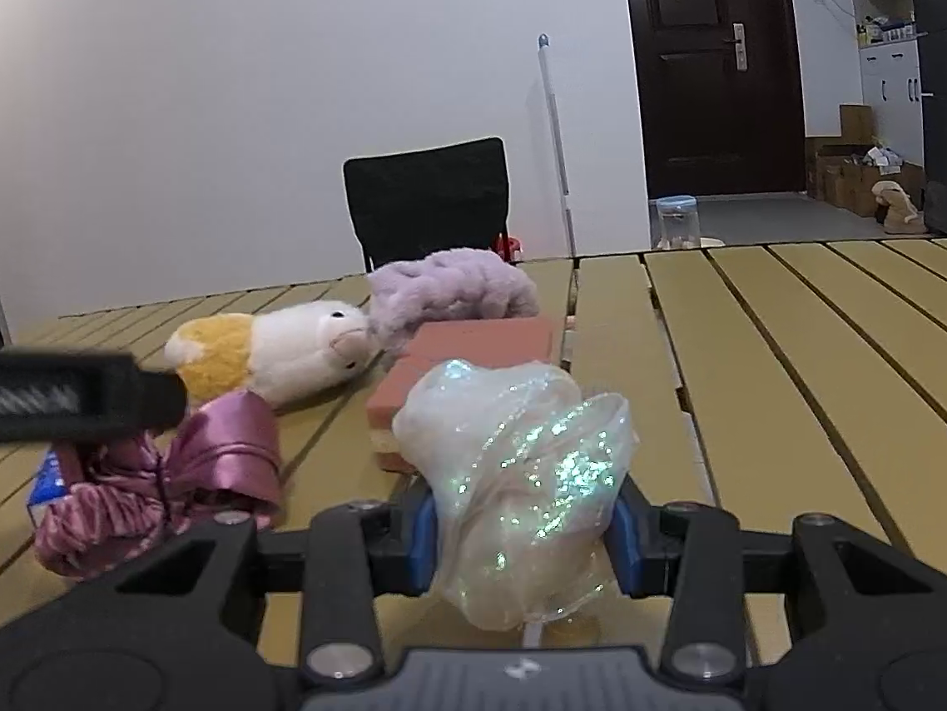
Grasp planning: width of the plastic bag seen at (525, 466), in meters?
0.040 m.
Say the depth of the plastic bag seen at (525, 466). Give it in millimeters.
119 mm.
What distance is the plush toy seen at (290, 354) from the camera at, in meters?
0.307 m.
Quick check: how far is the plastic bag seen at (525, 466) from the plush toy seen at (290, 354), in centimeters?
22.6 cm.
